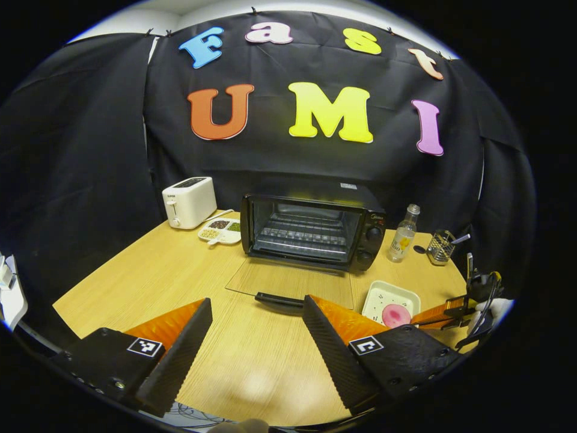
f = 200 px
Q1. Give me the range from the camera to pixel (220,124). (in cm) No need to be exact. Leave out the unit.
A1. 66

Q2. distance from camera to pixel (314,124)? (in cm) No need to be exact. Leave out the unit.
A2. 64

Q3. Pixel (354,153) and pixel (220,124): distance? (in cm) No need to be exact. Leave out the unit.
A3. 54

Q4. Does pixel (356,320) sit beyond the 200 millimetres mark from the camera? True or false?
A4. False.

